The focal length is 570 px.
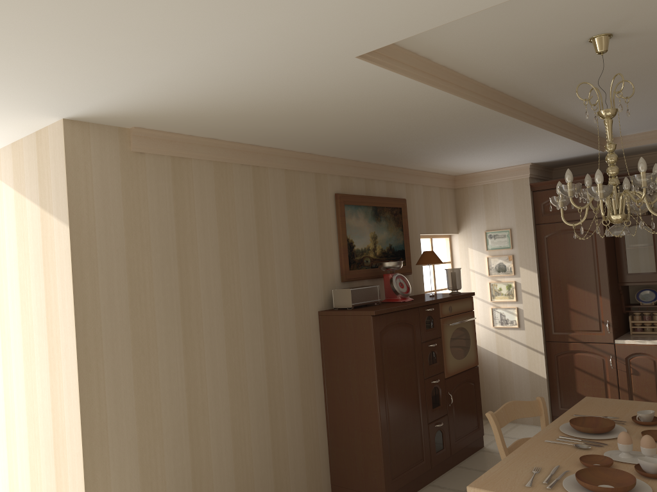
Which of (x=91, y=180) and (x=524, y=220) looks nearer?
(x=91, y=180)

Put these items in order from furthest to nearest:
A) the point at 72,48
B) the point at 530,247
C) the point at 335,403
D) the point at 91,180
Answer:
1. the point at 530,247
2. the point at 335,403
3. the point at 91,180
4. the point at 72,48

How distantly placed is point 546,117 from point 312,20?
253 centimetres

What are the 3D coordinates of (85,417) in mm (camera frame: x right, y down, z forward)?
(-1190, 839, 2781)

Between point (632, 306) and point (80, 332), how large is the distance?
4715 millimetres

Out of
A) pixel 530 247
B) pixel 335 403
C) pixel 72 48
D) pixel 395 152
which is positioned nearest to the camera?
pixel 72 48

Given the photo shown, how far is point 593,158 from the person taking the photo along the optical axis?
5.38 metres

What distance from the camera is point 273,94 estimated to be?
2.68 metres

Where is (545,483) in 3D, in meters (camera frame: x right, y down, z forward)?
(0.83, 0.91, 2.18)

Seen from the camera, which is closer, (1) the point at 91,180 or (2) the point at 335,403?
(1) the point at 91,180

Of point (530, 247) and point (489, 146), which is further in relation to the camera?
point (530, 247)

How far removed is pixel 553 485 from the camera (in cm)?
215

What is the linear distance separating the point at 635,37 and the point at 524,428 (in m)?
3.89

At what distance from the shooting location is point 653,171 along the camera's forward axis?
2535 millimetres

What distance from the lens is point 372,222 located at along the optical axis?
15.5ft

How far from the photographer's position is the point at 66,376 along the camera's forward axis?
9.35 feet

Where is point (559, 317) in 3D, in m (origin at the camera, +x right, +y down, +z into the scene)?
(2.15, 0.67, 5.31)

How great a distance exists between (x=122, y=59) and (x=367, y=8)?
0.94 m

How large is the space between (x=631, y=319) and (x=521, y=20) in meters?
3.91

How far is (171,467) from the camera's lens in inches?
123

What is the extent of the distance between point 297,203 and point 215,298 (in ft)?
3.28

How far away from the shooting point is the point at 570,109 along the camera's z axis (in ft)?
12.5

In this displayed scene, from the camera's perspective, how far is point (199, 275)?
3369 millimetres
